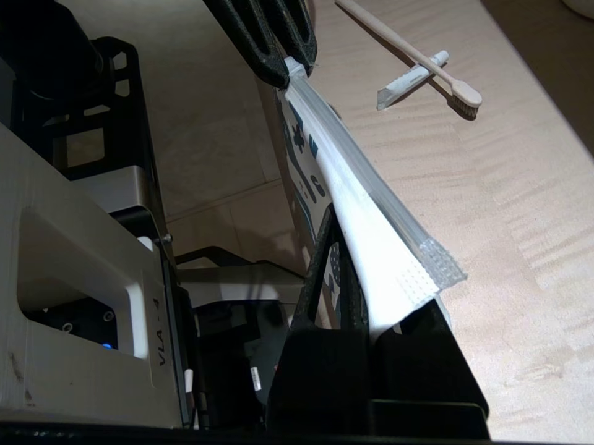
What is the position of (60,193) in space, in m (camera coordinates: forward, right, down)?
(0.254, -0.145, -0.018)

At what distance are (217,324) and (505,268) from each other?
2.162 ft

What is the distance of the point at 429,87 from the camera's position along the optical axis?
30.6cm

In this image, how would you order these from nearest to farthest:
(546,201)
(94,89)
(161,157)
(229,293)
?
(546,201) → (94,89) → (229,293) → (161,157)

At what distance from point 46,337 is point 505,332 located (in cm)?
24.2

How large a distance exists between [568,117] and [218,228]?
0.95 m

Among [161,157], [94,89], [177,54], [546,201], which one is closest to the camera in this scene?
[546,201]

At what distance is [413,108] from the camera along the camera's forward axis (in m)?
0.30

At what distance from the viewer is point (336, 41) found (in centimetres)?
34.3

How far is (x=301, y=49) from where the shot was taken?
0.484 feet

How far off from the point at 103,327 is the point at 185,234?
77.4 cm

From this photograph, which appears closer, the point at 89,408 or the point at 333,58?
the point at 89,408

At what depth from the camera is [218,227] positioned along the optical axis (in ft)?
3.70

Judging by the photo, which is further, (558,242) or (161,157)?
(161,157)

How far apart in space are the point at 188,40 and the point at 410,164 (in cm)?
146.2

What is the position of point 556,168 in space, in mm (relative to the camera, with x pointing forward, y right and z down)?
(261, 177, -37)

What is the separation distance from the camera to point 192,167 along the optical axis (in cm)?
124.3

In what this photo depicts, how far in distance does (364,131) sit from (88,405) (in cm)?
24.5

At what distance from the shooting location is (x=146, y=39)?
1.55 meters

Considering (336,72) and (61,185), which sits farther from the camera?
(336,72)

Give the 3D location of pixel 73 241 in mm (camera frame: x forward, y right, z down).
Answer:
(257, -138, 12)

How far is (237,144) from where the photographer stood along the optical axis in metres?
1.25

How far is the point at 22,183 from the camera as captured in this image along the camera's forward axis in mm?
217
